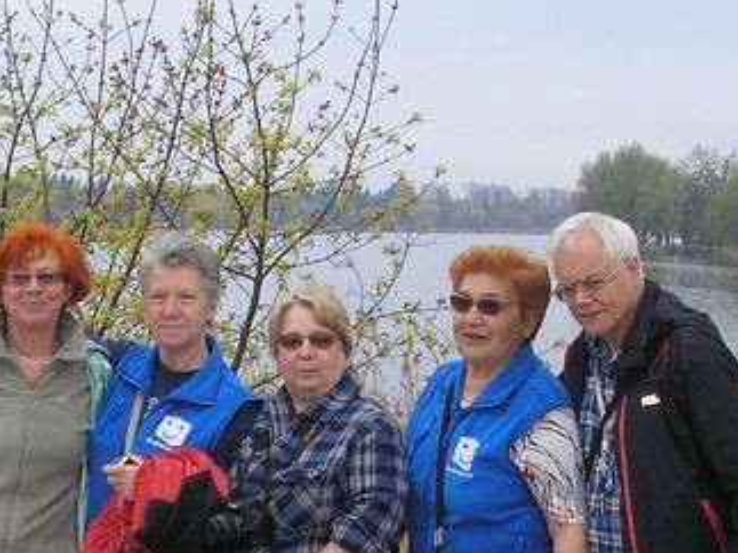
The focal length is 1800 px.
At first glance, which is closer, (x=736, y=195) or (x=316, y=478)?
(x=316, y=478)

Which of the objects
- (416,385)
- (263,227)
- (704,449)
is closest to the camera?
(704,449)

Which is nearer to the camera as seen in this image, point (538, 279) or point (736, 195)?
point (538, 279)

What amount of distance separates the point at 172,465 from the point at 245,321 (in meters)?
2.81

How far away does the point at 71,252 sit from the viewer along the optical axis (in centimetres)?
440

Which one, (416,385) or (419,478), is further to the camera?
(416,385)

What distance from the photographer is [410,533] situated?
4200 millimetres

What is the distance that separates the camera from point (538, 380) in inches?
158

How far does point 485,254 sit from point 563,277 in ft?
0.63

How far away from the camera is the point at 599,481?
13.1 feet

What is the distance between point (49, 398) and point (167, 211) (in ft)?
7.57

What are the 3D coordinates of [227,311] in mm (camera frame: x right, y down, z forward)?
(-548, 136, 6985)

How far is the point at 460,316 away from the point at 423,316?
3.03 meters

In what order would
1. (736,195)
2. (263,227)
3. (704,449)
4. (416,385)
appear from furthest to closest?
(736,195) → (416,385) → (263,227) → (704,449)

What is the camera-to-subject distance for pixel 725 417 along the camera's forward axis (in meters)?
3.84

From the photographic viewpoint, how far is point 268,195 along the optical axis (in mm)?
6633

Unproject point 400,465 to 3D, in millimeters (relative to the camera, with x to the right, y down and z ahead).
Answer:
(72, 423, 4062)

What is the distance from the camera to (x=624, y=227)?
13.3 ft

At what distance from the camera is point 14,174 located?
21.5 ft

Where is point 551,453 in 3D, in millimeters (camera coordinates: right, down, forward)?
(389, 380, 3901)

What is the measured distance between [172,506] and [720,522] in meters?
1.18

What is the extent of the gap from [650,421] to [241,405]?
972 mm

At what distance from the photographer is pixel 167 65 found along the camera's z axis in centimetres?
668
